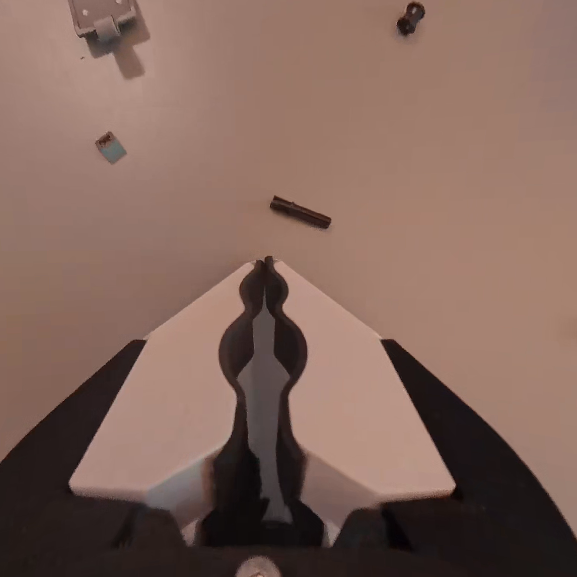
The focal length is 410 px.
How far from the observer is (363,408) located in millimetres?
78

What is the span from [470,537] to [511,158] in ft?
0.485

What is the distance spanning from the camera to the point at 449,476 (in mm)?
67

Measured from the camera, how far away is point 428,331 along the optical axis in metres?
0.160

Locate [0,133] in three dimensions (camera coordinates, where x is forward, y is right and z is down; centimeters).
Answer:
(15.6, -11.5, -6.1)

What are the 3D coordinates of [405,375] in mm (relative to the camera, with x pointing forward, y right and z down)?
(87, 24, 19)

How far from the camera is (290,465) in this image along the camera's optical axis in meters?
0.075

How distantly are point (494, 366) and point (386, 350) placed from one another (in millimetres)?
90

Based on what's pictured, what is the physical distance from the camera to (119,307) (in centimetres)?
15.6

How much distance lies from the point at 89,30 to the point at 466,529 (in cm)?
18.9

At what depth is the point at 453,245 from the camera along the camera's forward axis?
0.531ft

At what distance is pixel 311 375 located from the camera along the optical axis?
85 millimetres

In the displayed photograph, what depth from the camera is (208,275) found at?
158mm

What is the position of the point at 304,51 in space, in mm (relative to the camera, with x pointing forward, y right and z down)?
(162, 6, -92)

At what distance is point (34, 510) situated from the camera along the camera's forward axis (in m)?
0.057
